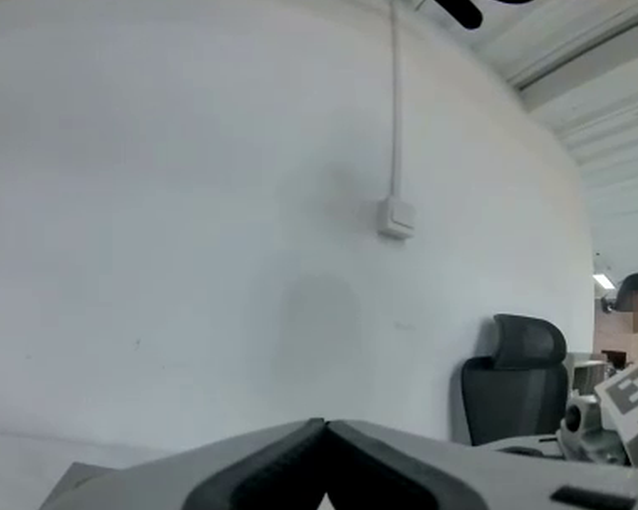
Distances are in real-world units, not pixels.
Distance, pixel x=558, y=245 to pixel x=455, y=292? Around 1026 millimeters.
Find the distance between pixel x=392, y=141 and the camera. Maybe 733 millimeters.
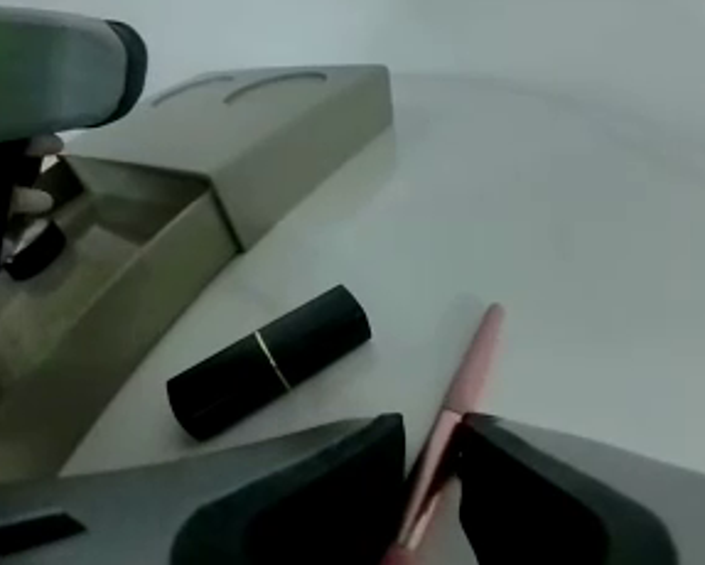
Distance, pixel x=347, y=168 to pixel x=418, y=38? Around 238 millimeters.
Find the distance between pixel x=163, y=458 and the camera. Maybe 136 millimeters.
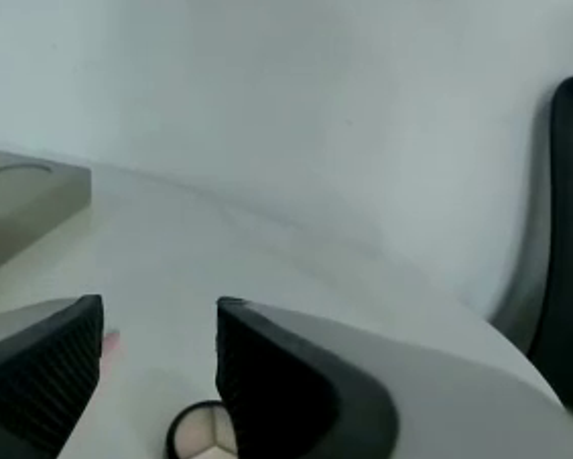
Distance, pixel x=47, y=281 to pixel x=171, y=15? Around 402 millimeters.
Find the distance between pixel x=224, y=86 and the camera. Maybe 411 millimeters.
